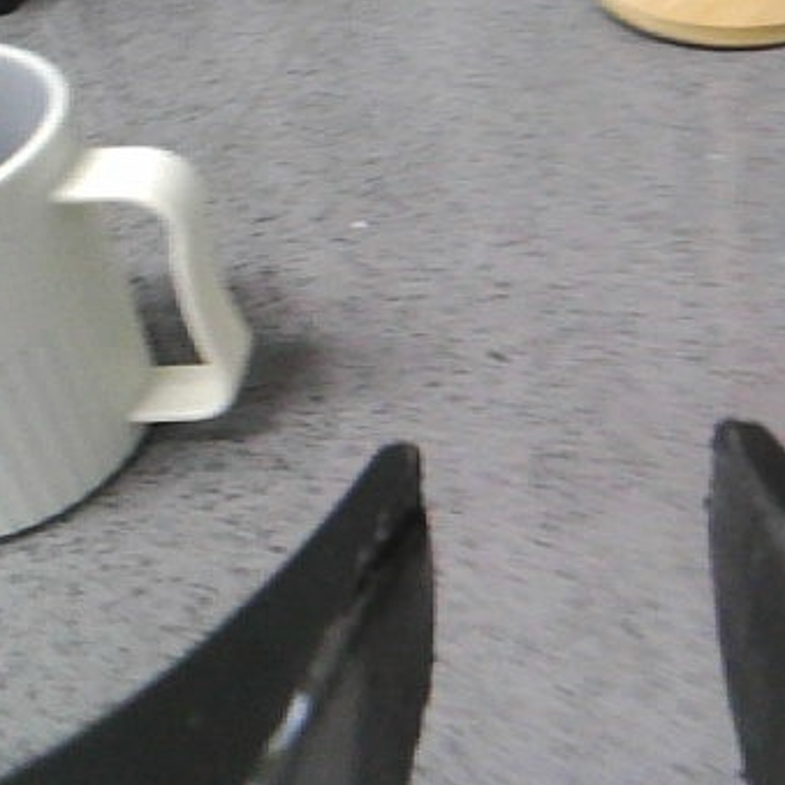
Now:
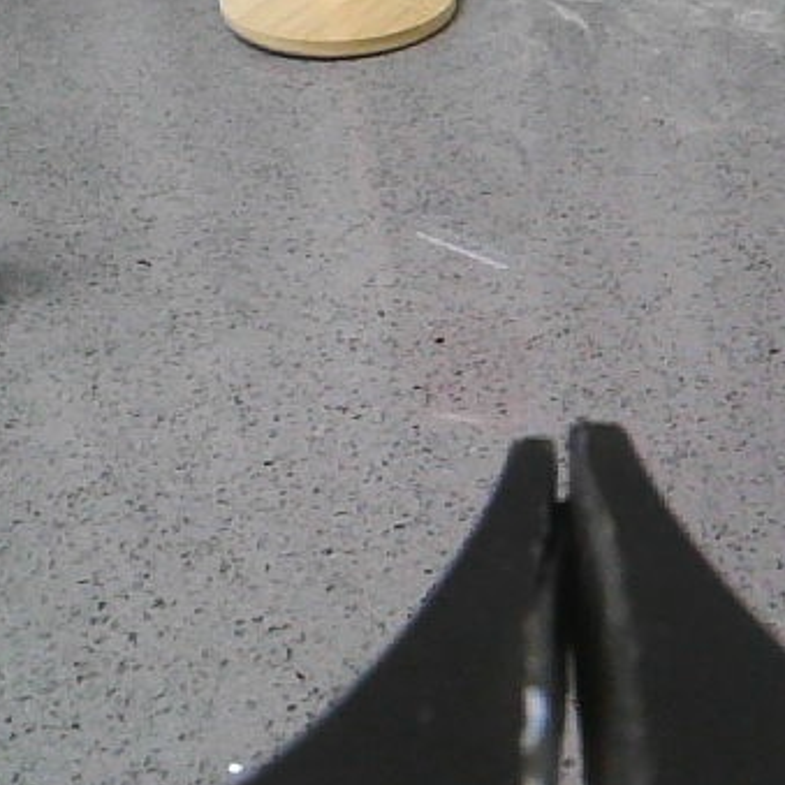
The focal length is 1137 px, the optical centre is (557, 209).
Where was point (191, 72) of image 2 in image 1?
[545, 57]
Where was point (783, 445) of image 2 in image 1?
out of view
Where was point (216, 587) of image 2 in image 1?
out of view
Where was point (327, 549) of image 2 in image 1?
out of view
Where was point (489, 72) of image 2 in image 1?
out of view
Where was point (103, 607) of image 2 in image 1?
out of view
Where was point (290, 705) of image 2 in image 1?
out of view
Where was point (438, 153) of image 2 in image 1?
out of view
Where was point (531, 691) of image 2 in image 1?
on the gripper
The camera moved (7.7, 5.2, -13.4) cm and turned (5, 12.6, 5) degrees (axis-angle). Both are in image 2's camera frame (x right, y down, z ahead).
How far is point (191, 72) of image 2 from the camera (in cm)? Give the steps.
Same point in image 1: (545, 57)
Lens distortion: small
Corrected for the turn = (545, 57) rotated by (-5, -12.6, -5) degrees = (282, 167)
Disparity in y = 167 − 72 = 95 px
Pixels from centre = 167 − 209 = -42 px
Depth = (focal length × move down − pixels from centre × move ahead) ÷ disparity = (1137 × 5.2 − (-42) × (-13.4)) ÷ 95 = (5912.4 − 562.8) ÷ 95 = 5349.6 ÷ 95 = 56.3 cm
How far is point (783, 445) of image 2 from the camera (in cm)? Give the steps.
Same point in image 1: out of view, so can't triangulate
Depth by eye ≈ 34.7 cm
